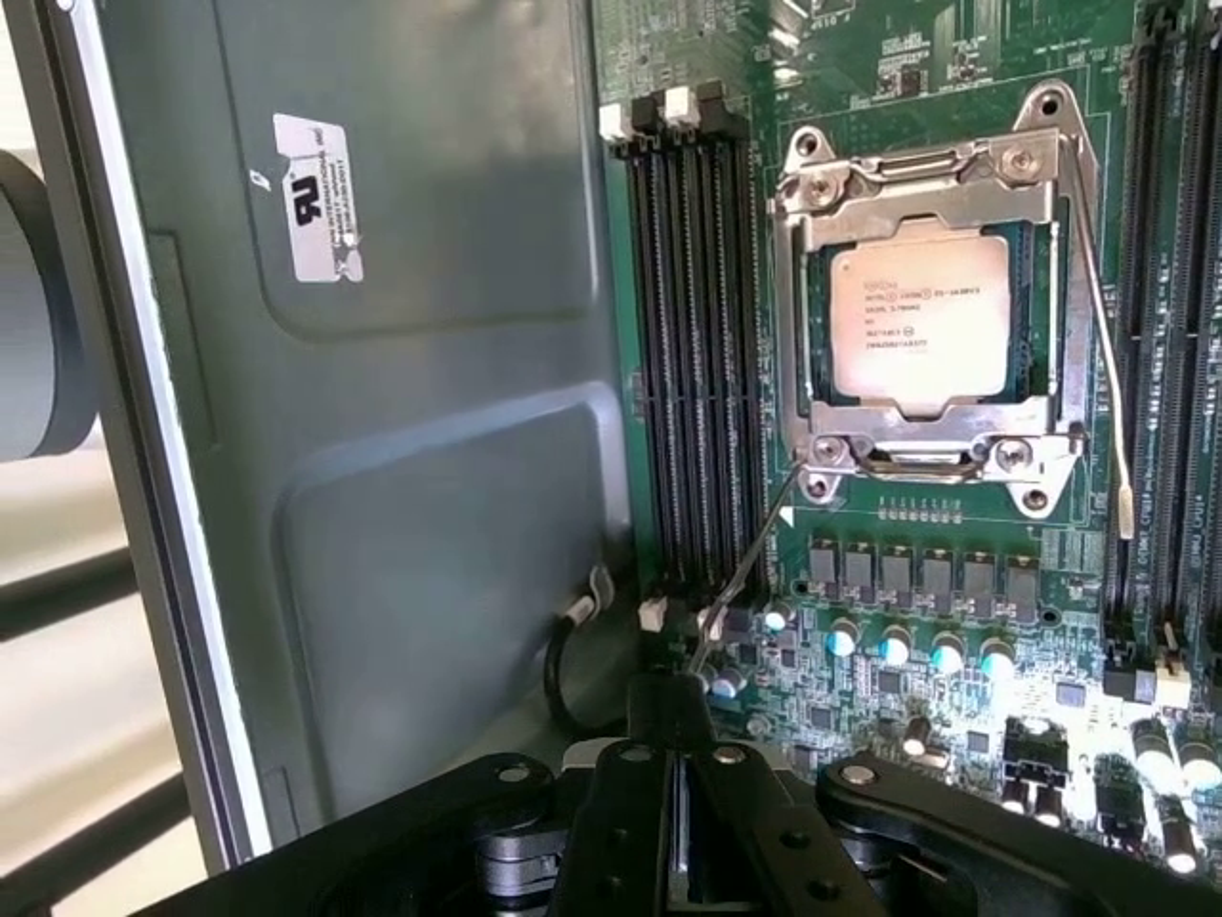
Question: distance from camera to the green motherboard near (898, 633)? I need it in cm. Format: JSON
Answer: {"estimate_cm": 21.8}

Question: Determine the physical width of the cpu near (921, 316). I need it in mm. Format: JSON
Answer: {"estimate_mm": 43}

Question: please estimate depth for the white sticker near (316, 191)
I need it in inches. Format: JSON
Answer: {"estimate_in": 5.7}

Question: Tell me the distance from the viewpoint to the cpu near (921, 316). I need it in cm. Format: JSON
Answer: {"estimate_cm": 19.0}

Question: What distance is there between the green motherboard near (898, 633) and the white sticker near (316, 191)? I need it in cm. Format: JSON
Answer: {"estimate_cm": 18.9}

